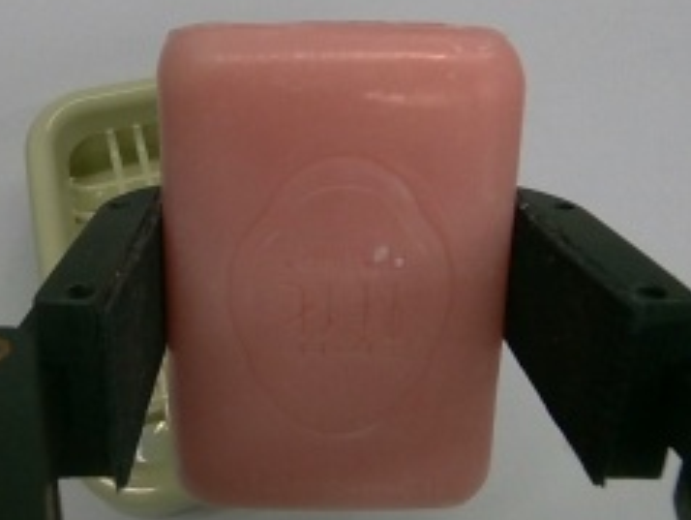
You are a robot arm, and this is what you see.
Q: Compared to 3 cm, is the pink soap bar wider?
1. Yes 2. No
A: 1
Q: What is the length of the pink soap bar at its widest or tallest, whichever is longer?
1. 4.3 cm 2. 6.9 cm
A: 2
